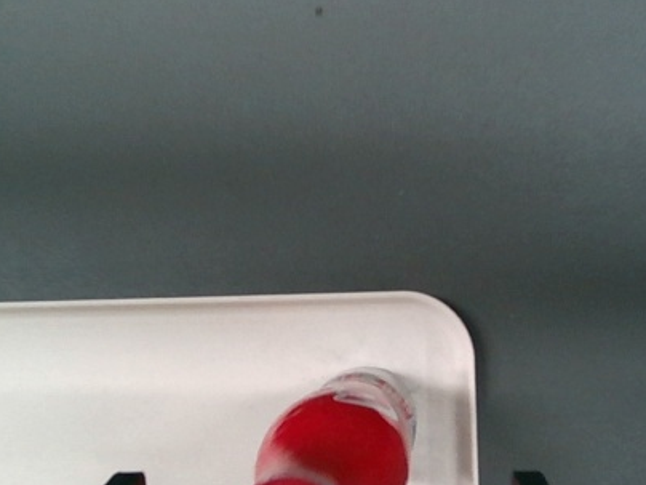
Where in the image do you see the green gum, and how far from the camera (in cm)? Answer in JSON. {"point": null, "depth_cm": null}
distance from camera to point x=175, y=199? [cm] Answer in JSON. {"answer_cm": 33.6}
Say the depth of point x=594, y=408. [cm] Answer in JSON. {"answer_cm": 29.4}
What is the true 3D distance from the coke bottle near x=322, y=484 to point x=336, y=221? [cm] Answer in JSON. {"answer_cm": 17.3}
